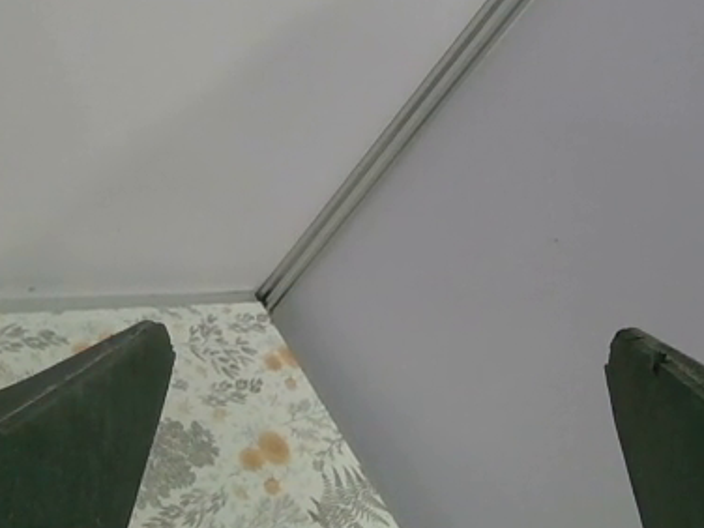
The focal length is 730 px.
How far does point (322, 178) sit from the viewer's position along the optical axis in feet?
3.188

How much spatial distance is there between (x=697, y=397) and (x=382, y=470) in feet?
3.030

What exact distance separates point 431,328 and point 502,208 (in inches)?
7.20

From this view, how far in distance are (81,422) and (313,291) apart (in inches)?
37.84

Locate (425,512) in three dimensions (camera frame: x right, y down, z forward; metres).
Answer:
(0.097, 0.323, 0.949)

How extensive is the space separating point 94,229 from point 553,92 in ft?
1.777

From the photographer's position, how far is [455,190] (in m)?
0.921

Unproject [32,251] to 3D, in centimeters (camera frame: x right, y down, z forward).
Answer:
(-33.6, -1.3, 78.9)

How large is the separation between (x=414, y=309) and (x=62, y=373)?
857 mm

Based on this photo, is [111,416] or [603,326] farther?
[603,326]

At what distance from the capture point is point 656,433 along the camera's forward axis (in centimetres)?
12.2

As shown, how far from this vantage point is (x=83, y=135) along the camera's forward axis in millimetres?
703

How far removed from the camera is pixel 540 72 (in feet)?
2.780

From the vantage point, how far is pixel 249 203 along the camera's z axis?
92.8 cm

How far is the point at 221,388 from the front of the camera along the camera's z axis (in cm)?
90.5

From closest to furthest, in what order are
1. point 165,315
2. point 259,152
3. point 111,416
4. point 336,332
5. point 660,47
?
point 111,416 < point 660,47 < point 259,152 < point 165,315 < point 336,332

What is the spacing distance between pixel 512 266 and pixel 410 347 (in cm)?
18.2

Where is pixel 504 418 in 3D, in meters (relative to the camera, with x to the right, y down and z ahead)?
(0.186, 0.188, 0.879)

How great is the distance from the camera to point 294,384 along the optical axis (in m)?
0.992

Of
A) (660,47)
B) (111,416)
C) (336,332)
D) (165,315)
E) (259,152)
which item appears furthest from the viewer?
(336,332)

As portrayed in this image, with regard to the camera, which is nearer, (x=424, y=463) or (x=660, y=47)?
(x=660, y=47)

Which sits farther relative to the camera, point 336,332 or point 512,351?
point 336,332

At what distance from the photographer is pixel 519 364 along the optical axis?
86.6 cm
